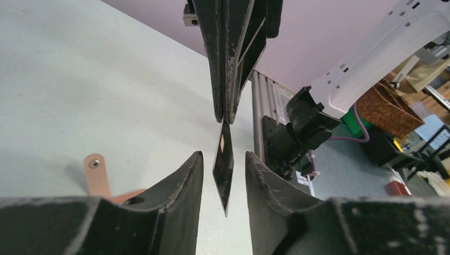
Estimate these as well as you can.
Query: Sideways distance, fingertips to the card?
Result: right by 1 millimetre
